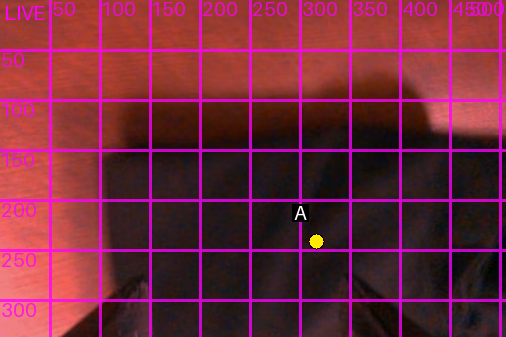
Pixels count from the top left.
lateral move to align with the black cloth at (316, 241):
Right by 3.5 centimeters
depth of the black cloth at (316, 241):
18.5 centimeters
